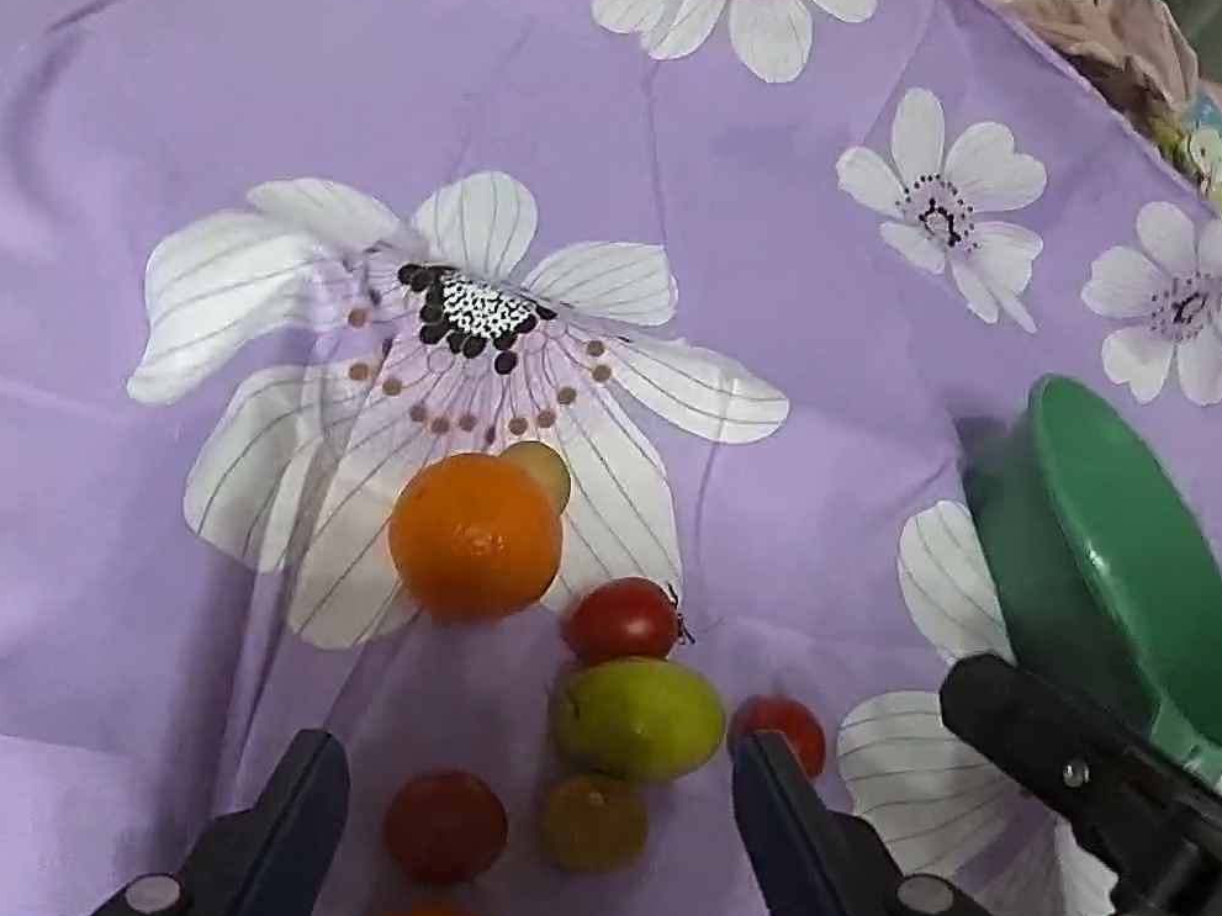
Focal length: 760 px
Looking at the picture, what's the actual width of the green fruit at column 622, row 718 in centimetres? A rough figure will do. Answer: 3 centimetres
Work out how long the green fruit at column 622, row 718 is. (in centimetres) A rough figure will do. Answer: 5 centimetres
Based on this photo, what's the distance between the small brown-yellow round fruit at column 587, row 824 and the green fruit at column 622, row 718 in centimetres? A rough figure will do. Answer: 3 centimetres
